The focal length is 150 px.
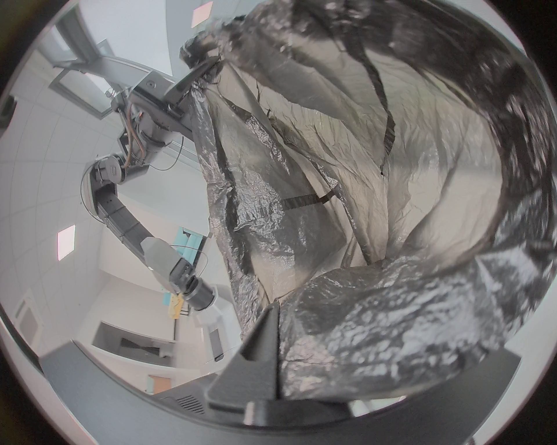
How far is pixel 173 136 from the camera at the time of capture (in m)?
0.16

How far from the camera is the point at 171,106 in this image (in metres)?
0.12
